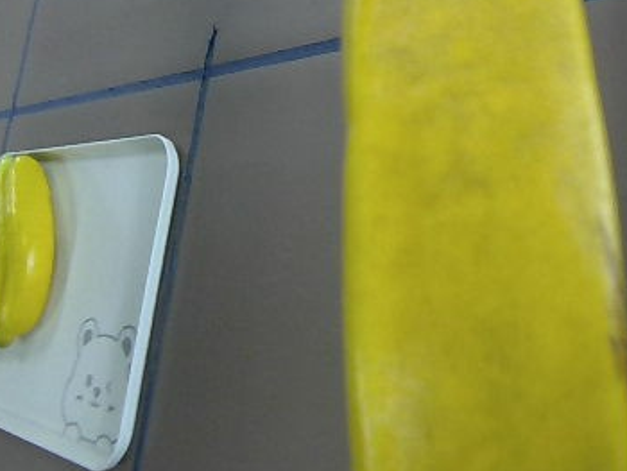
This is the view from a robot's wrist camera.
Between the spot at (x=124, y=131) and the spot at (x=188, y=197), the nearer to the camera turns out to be the spot at (x=188, y=197).
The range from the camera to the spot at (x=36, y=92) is 95 cm.
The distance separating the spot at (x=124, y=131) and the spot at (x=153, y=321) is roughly 20 cm.
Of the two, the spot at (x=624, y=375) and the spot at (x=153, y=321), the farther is the spot at (x=153, y=321).
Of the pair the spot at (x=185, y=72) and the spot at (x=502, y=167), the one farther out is the spot at (x=185, y=72).
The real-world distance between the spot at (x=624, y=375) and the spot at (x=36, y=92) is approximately 92 cm.
